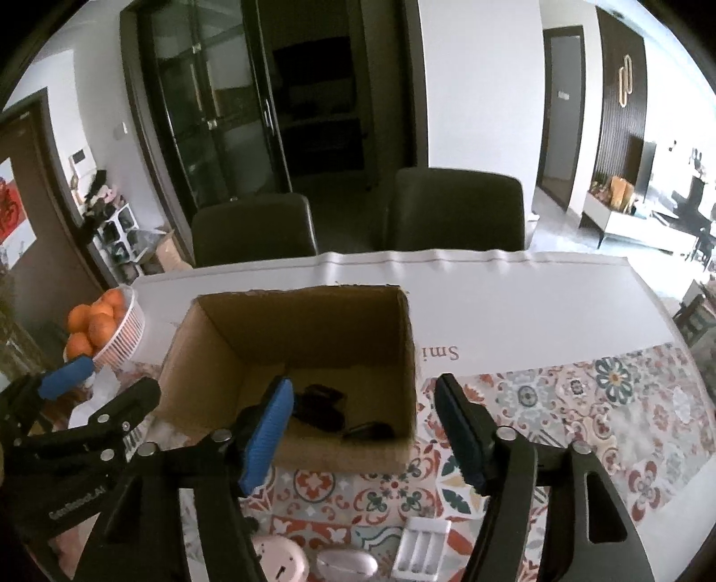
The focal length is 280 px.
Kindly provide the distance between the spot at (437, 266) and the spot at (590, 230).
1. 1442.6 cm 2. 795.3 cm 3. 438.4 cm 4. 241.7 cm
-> 4
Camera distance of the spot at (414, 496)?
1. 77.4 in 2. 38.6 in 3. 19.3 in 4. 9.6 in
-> 4
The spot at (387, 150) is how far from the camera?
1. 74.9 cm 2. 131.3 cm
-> 2
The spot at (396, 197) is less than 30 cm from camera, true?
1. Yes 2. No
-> 2
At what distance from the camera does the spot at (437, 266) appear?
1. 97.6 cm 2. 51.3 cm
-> 2
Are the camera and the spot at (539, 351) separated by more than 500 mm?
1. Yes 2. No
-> 2
